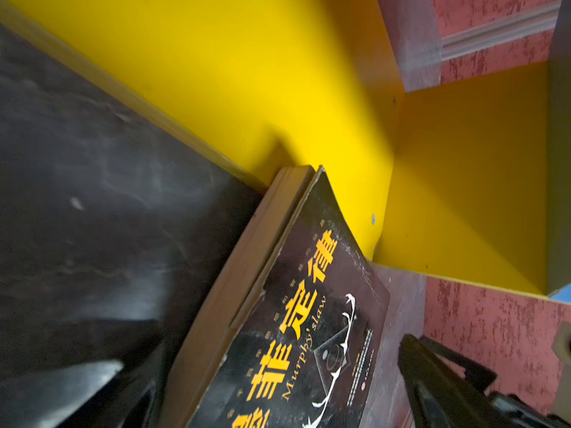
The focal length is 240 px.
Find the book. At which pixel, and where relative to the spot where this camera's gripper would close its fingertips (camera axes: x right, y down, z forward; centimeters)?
[297, 334], offset (0.7, 0.5, 2.4)

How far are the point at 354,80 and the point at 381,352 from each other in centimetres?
30.9

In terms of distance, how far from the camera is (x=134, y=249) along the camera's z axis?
0.287 ft

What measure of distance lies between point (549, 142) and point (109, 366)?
29.3cm

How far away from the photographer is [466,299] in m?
0.556

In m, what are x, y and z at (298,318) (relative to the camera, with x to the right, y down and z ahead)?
(0.007, 0.048, 0.119)

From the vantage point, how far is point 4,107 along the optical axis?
62 mm

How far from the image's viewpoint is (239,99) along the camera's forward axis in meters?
0.107

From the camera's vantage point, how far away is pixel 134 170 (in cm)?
8.6

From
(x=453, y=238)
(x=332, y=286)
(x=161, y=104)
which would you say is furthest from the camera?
(x=453, y=238)

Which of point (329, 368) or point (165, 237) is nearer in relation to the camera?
point (165, 237)

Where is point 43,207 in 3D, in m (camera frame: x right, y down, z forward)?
(-0.070, -0.002, 0.069)

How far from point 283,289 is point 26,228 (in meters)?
0.086

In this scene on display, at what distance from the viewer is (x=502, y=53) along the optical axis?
0.518 meters

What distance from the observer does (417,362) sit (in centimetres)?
8.2

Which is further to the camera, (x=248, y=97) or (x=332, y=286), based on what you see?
(x=332, y=286)

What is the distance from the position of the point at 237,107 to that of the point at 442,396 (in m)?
0.121

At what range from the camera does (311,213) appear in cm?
11.5
